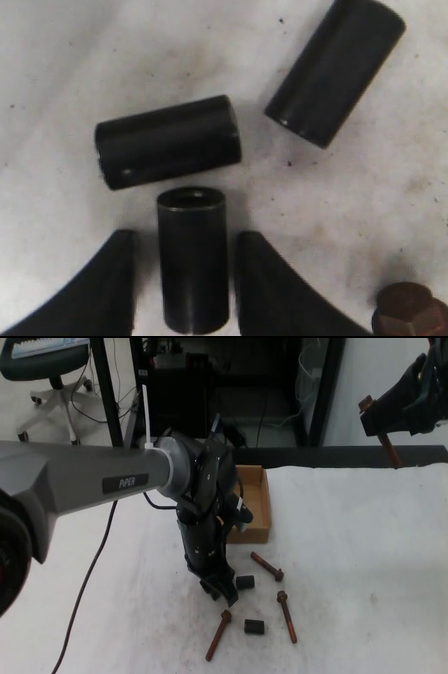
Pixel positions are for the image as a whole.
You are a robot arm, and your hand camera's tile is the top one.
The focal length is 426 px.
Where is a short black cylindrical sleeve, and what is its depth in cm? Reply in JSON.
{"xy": [193, 272], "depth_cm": 10.7}
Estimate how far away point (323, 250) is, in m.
0.127
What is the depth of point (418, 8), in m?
0.114
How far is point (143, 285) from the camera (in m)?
0.130
